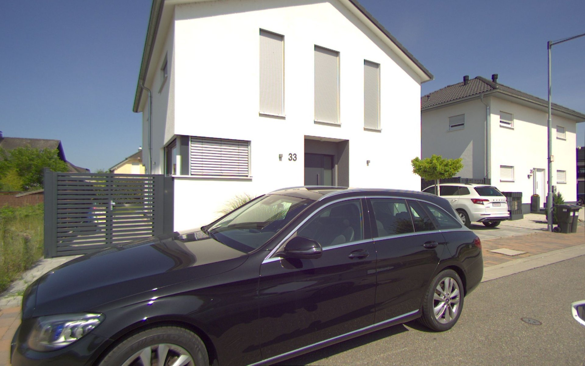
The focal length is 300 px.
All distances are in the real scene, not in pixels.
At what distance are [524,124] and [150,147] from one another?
19.1m

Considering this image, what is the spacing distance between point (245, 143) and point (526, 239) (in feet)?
27.1

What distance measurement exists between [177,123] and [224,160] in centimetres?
143

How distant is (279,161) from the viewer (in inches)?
336

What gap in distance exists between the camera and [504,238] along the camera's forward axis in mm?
8432

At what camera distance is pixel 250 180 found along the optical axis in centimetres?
809

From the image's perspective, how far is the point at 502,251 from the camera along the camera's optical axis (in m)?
6.85

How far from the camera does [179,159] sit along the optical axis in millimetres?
7430

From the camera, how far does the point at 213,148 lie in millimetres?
7726

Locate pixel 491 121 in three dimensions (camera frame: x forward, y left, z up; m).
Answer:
(14.82, -9.70, 3.03)

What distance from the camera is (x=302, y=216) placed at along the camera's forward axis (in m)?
2.47

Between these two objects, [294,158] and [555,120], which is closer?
[294,158]

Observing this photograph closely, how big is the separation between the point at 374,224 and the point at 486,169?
14543 millimetres

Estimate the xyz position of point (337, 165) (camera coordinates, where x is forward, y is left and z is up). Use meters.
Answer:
(10.28, -1.47, 0.64)

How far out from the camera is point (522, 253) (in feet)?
22.0

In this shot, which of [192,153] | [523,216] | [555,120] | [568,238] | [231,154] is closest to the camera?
[192,153]

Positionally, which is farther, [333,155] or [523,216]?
[523,216]

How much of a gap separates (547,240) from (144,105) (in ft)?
52.9

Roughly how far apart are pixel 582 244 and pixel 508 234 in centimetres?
169

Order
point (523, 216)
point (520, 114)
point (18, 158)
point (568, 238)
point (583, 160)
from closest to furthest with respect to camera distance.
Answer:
point (568, 238), point (523, 216), point (520, 114), point (18, 158), point (583, 160)

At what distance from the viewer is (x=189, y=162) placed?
7429 millimetres

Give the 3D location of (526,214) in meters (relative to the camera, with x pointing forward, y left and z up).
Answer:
(15.14, -11.69, -1.41)

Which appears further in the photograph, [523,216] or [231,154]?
[523,216]
